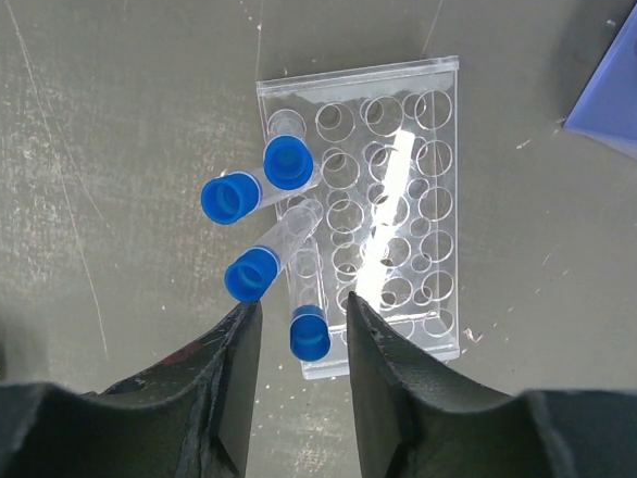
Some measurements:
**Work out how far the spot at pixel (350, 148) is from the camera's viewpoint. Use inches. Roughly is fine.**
around 8 inches

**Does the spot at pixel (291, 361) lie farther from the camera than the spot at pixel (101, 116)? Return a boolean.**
true

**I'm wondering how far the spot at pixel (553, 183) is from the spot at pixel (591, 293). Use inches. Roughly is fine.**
around 3 inches

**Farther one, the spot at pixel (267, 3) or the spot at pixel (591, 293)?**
the spot at pixel (591, 293)

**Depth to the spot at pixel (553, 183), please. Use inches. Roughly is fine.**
around 8 inches

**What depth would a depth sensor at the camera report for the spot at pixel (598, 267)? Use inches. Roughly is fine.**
around 9 inches

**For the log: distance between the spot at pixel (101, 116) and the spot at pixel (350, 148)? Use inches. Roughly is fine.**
around 4 inches

